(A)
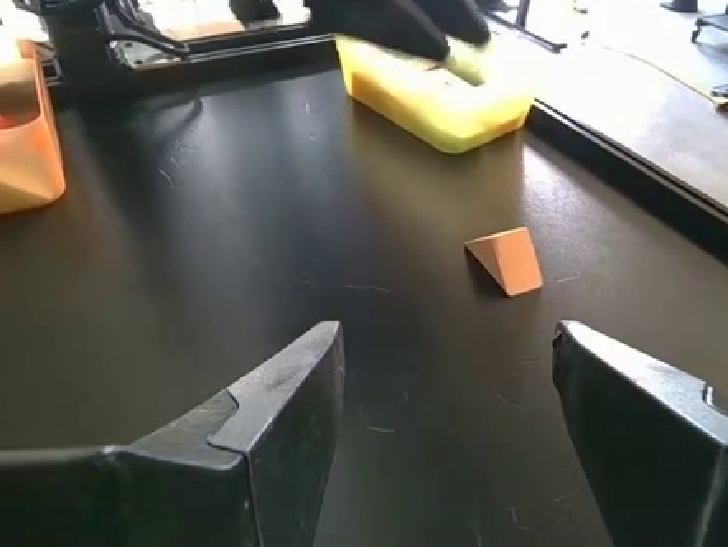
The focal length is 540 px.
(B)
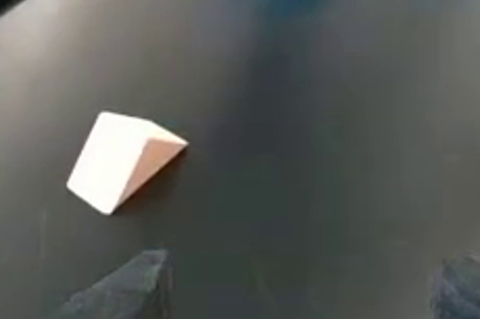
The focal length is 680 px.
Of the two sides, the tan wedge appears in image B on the left.
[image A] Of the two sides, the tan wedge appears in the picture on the right.
